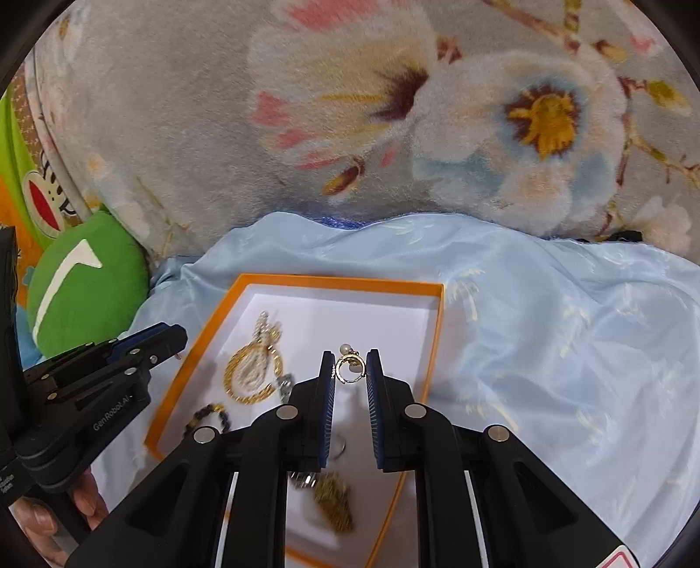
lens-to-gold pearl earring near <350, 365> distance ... 13 centimetres
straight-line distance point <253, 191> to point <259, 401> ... 23 centimetres
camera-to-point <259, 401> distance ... 20 centimetres
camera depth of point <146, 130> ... 21 centimetres
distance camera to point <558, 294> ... 16 centimetres
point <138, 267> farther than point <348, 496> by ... 25 centimetres
